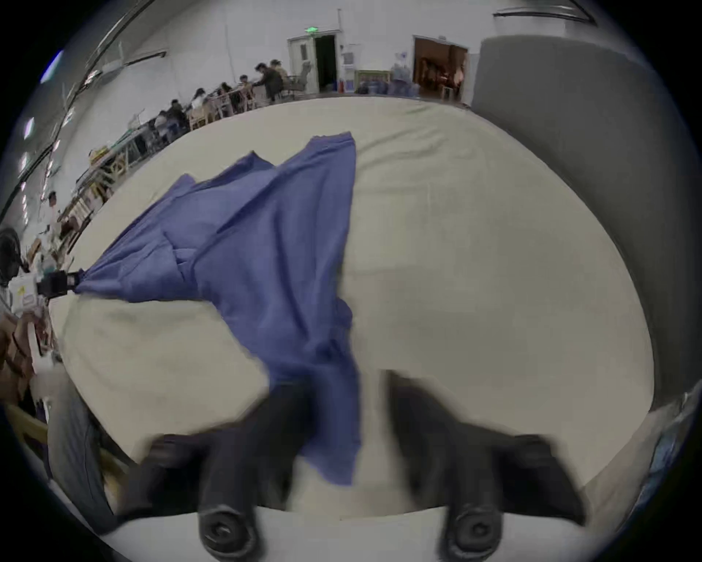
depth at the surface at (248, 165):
12in.
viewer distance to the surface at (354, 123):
18in.
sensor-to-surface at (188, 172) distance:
15in.
